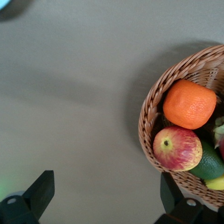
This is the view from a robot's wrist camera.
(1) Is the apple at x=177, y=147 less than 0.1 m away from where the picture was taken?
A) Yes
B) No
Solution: B)
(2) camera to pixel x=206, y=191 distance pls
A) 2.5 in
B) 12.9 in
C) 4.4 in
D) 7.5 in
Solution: B)
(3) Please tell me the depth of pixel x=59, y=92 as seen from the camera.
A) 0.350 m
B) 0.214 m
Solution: A)
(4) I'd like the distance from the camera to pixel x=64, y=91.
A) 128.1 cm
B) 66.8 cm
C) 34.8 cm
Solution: C)
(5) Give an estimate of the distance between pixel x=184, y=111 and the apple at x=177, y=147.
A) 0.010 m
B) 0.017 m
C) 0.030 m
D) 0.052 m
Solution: D)
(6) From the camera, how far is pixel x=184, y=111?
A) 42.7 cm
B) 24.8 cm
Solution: B)
